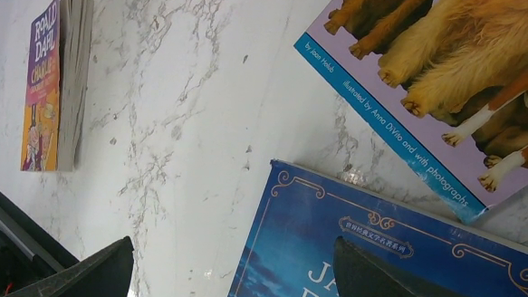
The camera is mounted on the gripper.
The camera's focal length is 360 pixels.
- Which way should the cover near (42,99) slide to reach the farther side edge of the photo, left or right?
Options: left | right
- right
- The cover near (42,99) gets reached by a sideways scan starting at the image centre if the scan goes which way, left or right?
Options: right | left
- left
